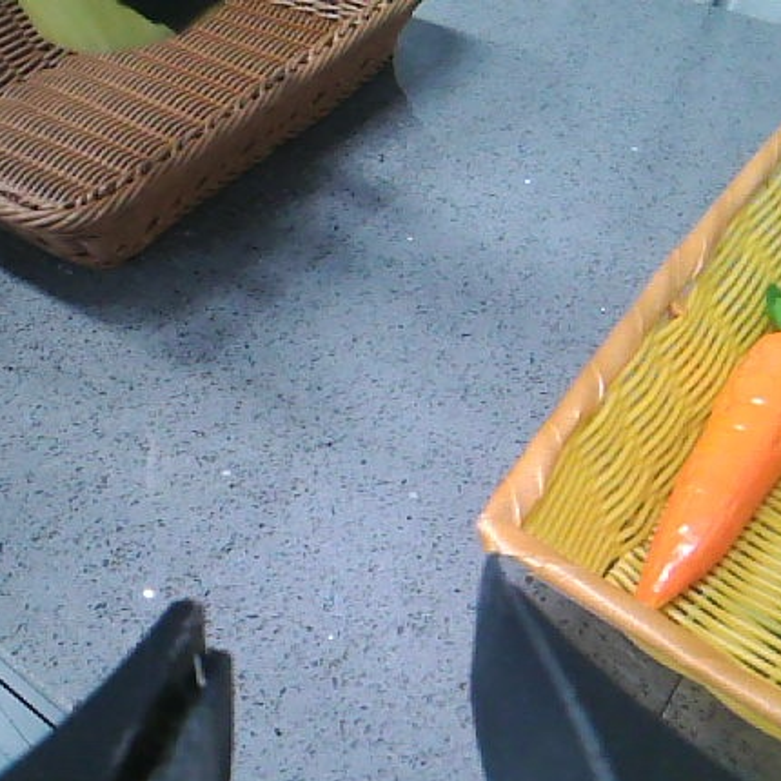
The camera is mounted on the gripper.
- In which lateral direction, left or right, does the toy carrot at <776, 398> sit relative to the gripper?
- right
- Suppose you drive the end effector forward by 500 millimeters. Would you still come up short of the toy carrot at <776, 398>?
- no
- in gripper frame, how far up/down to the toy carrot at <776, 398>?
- down 44 millimeters
